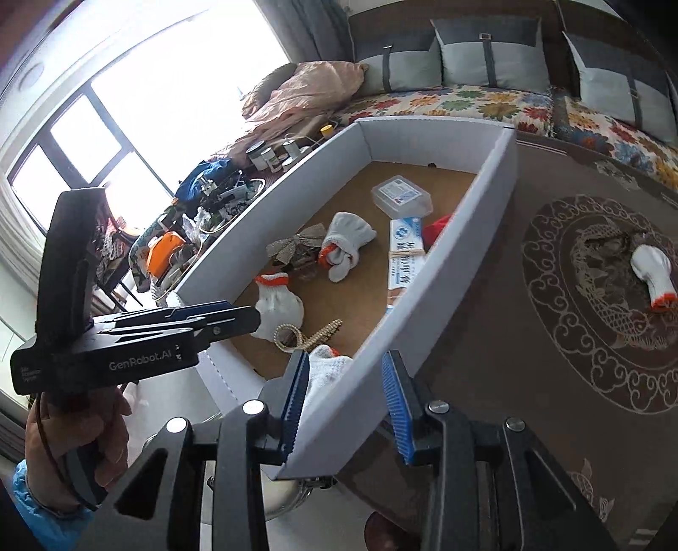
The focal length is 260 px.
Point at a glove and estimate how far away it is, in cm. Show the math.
Location: (349, 232)
Endpoints: (327, 267), (360, 217)
Apparent size = sqrt((360 - 327)^2 + (267 - 217)^2) = 60 px
True size ≈ 8.3 cm
Depth = focal length * true size / apparent size = 260 * 8.3 / 60 = 36.0 cm
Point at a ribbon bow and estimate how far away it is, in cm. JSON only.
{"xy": [283, 249], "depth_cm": 35.6}
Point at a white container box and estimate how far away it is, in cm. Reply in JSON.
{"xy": [474, 146], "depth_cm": 33.4}
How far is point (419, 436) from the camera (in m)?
0.07
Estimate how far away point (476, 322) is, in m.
0.25
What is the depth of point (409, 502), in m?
0.17
